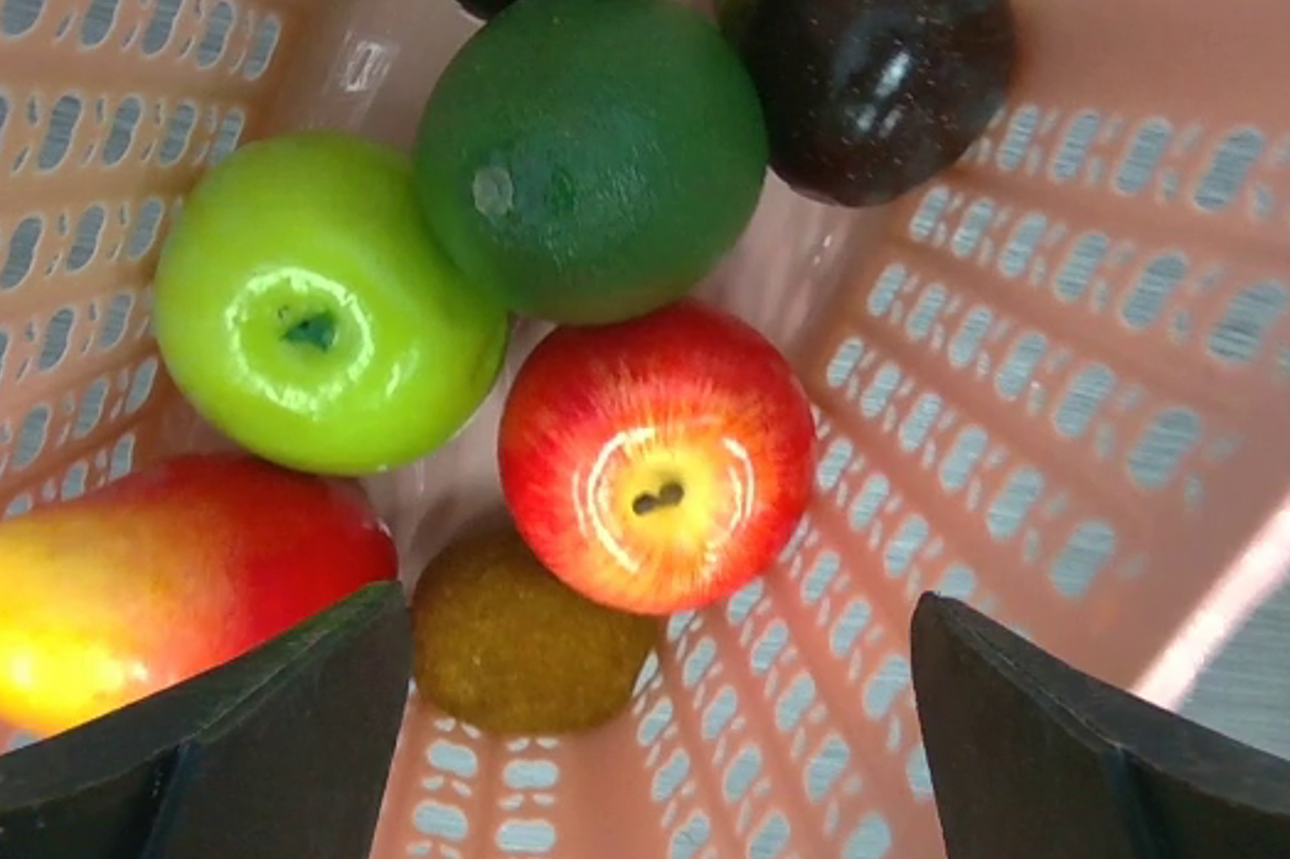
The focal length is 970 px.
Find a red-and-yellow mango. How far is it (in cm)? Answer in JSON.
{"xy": [119, 589], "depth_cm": 17.8}
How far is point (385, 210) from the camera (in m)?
0.196
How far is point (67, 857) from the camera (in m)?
0.064
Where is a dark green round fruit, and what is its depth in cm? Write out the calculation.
Pixel: (592, 151)
Edges: (458, 268), (722, 42)
Span in pixels = √((722 - 458)² + (268 - 42)²) = 348 px
Actual span ≈ 6.6 cm
Distance from the camera = focal length × actual span / span in pixels = 970 × 6.6 / 348 = 18.4 cm
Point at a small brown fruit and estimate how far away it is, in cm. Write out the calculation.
Pixel: (532, 636)
Edges: (420, 586), (623, 707)
Span in pixels = √((623 - 420)² + (707 - 586)²) = 236 px
Actual span ≈ 6.7 cm
Distance from the camera = focal length × actual span / span in pixels = 970 × 6.7 / 236 = 27.5 cm
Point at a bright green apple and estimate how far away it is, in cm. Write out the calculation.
Pixel: (321, 301)
Edges: (221, 163), (413, 458)
Span in pixels = √((413 - 221)² + (458 - 163)²) = 352 px
Actual span ≈ 7.3 cm
Distance from the camera = focal length × actual span / span in pixels = 970 × 7.3 / 352 = 20.1 cm
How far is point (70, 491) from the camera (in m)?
0.220
